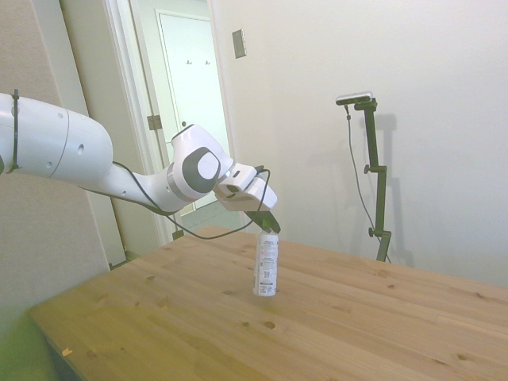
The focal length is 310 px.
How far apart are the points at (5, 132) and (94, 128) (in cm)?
11.0
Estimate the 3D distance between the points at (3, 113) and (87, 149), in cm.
10.4
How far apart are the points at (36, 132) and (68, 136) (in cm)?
4.0
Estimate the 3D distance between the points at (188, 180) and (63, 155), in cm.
22.4
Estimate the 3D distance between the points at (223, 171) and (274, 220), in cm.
19.4
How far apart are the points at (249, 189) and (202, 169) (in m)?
0.12
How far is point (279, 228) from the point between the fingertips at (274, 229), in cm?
2.1
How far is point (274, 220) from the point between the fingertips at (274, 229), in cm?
4.1
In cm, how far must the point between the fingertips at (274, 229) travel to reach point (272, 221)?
4.2
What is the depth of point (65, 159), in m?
0.45
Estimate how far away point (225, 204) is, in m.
0.85
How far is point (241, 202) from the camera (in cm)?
77.1
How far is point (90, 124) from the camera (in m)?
0.48
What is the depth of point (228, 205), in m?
0.84
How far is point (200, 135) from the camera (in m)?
0.69
